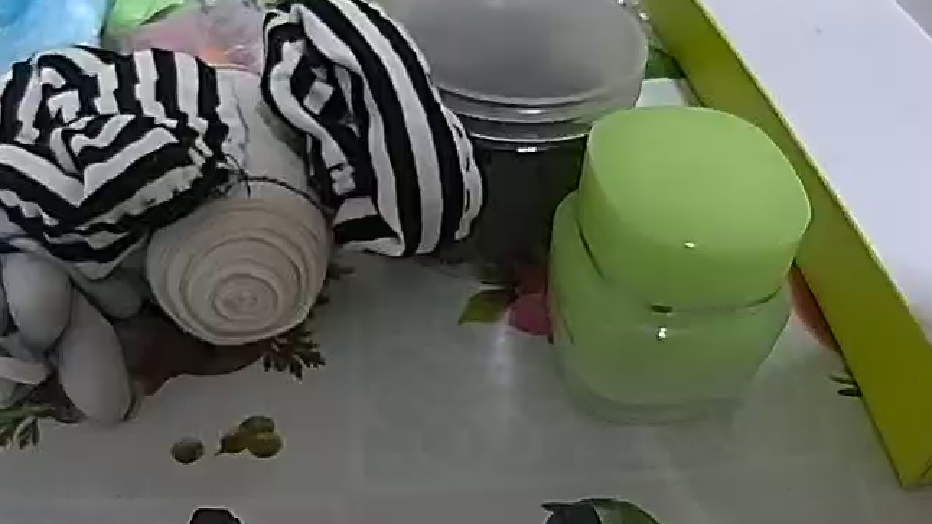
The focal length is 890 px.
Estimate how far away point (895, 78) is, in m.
0.289
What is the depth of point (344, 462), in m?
0.183
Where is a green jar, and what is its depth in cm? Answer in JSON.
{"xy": [680, 262], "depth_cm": 15.3}
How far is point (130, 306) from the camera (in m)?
0.193
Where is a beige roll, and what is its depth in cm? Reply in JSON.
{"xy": [240, 269], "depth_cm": 17.3}
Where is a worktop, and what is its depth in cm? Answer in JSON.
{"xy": [45, 521], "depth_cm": 17.1}
